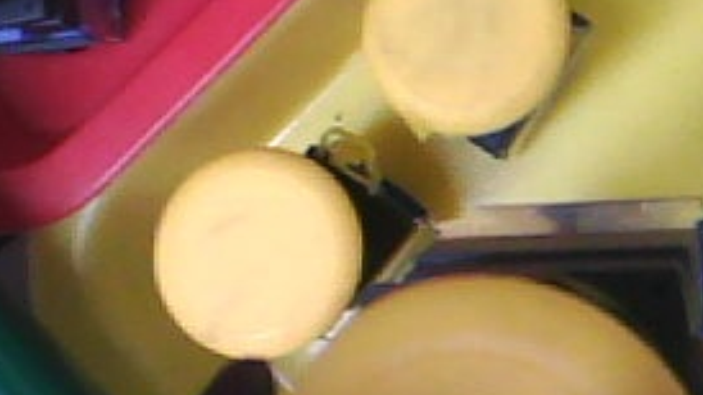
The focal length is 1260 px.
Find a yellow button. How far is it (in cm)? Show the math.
Location: (260, 232)
Edge pixels: (165, 299), (349, 207)
Apparent size = √((349 − 165)² + (299 − 207)²) = 206 px
Physical size ≈ 3.8 cm
Depth = focal length × physical size ÷ apparent size = 1260 × 3.8 ÷ 206 = 23.2 cm
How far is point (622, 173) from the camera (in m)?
0.293
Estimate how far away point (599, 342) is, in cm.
9.7
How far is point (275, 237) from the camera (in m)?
0.228
